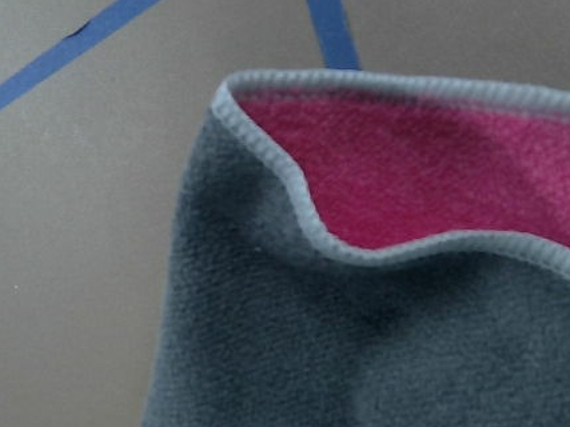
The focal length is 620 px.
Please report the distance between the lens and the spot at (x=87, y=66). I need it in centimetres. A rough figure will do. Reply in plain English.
The z-distance from the camera to the spot at (x=87, y=66) is 23 centimetres.
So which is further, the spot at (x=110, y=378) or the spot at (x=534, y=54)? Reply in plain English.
Of the spot at (x=110, y=378) and the spot at (x=534, y=54), the one sitting further away is the spot at (x=110, y=378).
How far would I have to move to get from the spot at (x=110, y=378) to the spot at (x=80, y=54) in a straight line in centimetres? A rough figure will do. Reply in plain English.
The spot at (x=110, y=378) and the spot at (x=80, y=54) are 12 centimetres apart.
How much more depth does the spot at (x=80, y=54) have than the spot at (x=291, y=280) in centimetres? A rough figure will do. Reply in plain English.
The front-to-back separation from the spot at (x=291, y=280) back to the spot at (x=80, y=54) is 8 centimetres.
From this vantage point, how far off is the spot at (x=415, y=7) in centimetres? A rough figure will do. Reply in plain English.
From the lens, the spot at (x=415, y=7) is about 16 centimetres away.
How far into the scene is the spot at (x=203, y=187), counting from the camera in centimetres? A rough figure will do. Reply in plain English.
Seen from the camera, the spot at (x=203, y=187) lies at a depth of 15 centimetres.
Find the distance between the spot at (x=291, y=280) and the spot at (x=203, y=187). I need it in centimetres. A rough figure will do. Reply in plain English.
The spot at (x=203, y=187) lies at a distance from the spot at (x=291, y=280) of about 3 centimetres.
